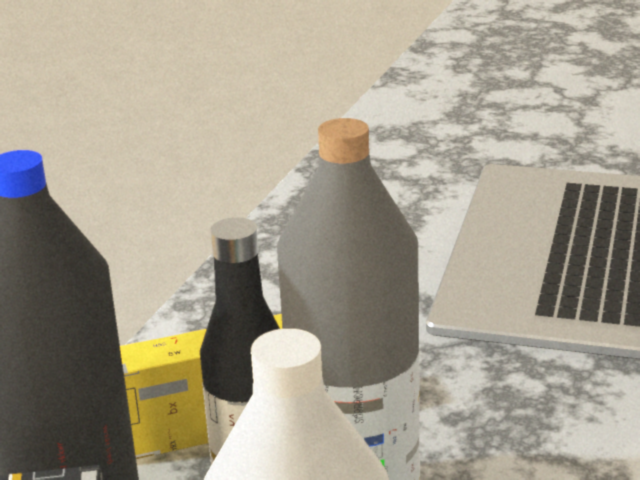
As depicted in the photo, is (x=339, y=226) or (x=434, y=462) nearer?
(x=339, y=226)

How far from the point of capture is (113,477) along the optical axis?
0.81 metres

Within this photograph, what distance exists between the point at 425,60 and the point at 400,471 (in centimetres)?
94.8

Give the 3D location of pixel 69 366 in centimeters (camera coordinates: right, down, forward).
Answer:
(-14.8, 7.5, 75.6)

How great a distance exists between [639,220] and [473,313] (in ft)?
0.79

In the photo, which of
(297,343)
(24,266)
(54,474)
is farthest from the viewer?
(24,266)

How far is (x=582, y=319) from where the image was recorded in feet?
3.63

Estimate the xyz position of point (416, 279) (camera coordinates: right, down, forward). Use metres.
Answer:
(0.060, 0.024, 0.790)

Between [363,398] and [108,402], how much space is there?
0.518ft

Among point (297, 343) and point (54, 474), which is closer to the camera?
point (297, 343)

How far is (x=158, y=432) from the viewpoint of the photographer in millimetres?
979

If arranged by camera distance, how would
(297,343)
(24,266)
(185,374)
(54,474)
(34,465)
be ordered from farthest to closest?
1. (185,374)
2. (34,465)
3. (24,266)
4. (54,474)
5. (297,343)

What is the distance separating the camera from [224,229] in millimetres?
819

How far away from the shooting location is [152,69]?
401.6 cm

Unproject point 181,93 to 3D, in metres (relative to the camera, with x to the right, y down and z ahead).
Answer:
(-0.416, -0.440, 3.832)

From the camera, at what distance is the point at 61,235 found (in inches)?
29.28

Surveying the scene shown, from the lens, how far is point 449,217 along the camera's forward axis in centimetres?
130.9

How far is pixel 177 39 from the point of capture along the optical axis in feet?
13.93

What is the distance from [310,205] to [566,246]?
0.52 metres

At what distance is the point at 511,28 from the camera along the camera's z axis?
179.1 cm

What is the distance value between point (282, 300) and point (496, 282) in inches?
16.40

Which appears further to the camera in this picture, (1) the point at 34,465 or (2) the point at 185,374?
(2) the point at 185,374

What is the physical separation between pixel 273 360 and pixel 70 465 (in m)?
0.29
